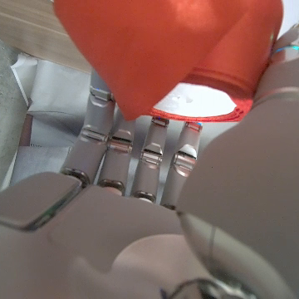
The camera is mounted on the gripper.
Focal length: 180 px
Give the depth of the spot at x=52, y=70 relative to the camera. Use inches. approximately 19.6 in
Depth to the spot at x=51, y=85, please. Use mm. approximately 499 mm
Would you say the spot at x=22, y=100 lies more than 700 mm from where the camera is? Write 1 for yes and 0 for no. 0
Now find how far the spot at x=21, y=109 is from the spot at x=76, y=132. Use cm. approximately 20.0 cm
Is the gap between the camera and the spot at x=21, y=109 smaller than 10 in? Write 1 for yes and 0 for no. 0
